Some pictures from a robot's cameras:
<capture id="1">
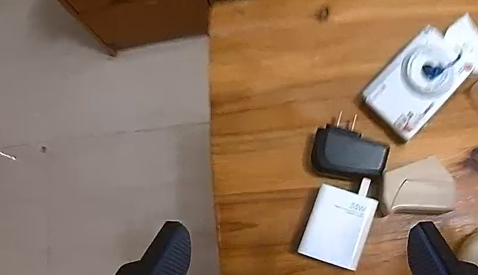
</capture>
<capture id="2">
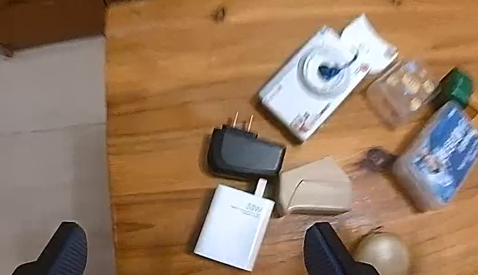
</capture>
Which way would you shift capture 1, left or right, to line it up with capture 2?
Left.
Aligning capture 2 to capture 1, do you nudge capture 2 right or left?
Right.
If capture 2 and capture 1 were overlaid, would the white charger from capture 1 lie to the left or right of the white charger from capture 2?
Right.
